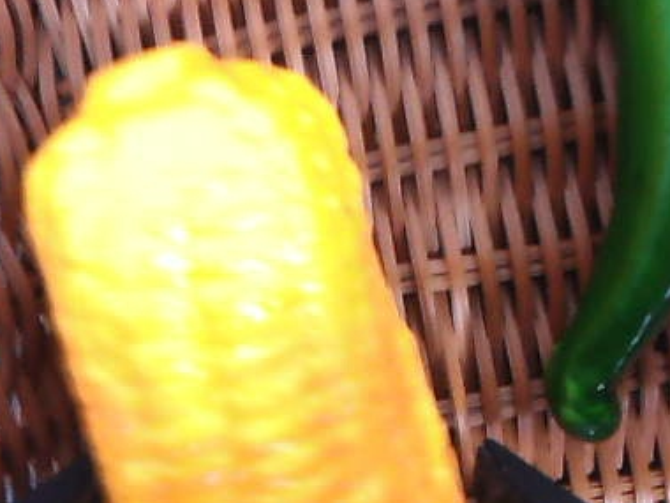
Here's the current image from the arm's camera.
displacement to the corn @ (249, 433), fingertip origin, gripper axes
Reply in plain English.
0.007 meters to the left, 0.020 meters up and 0.023 meters back, relative to the hand.
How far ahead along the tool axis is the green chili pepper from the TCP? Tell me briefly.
Close to 0.015 meters.
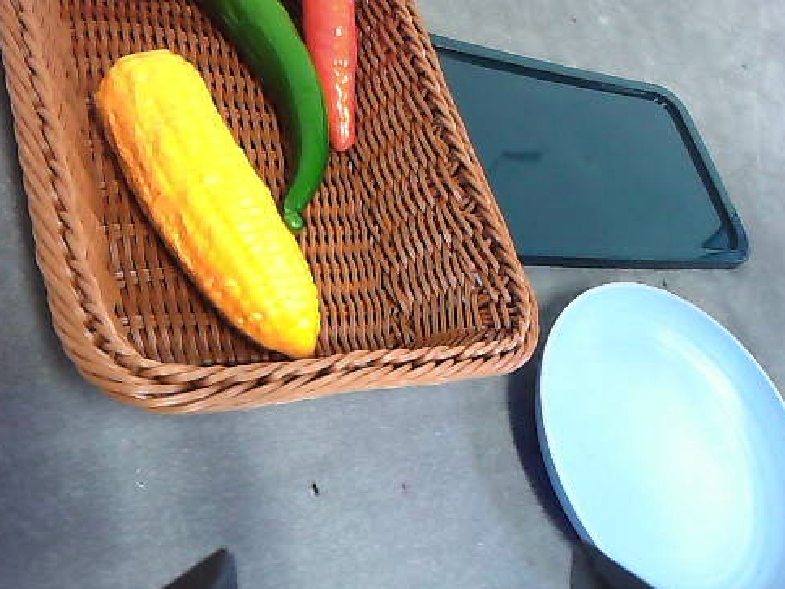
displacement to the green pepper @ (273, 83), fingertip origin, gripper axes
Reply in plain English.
0.066 meters to the left, 0.085 meters up and 0.285 meters forward, relative to the hand.
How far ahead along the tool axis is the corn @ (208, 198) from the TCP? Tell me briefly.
Close to 0.181 meters.
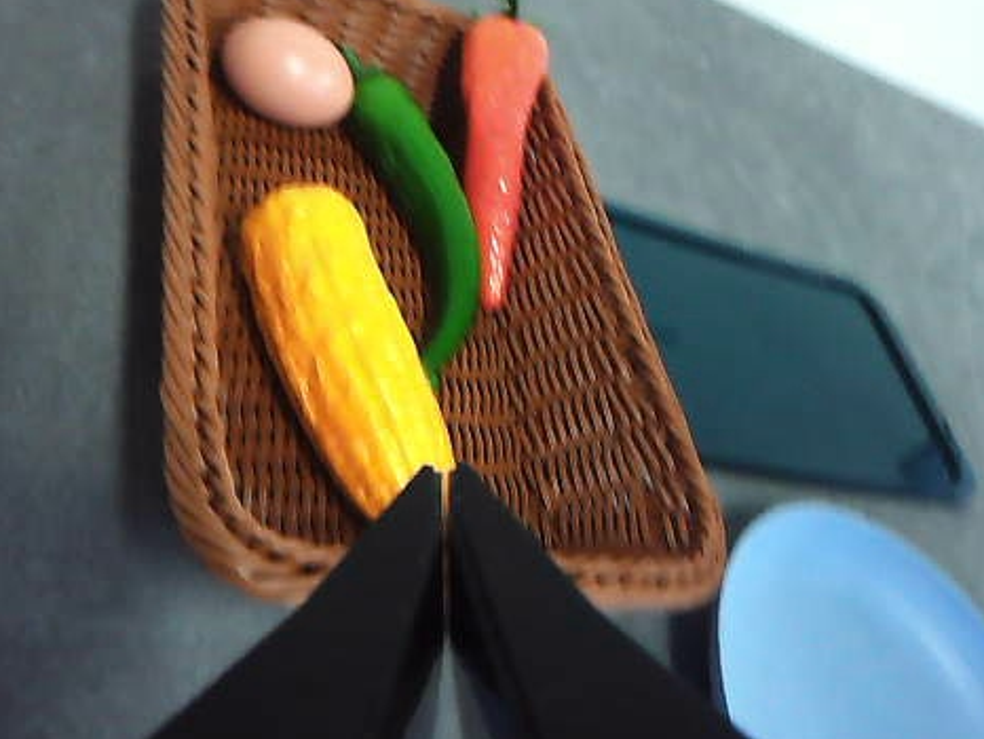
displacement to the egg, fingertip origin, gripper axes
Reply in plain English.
0.068 meters to the left, 0.004 meters up and 0.299 meters forward, relative to the hand.
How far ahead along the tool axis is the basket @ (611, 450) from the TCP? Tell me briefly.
Close to 0.215 meters.
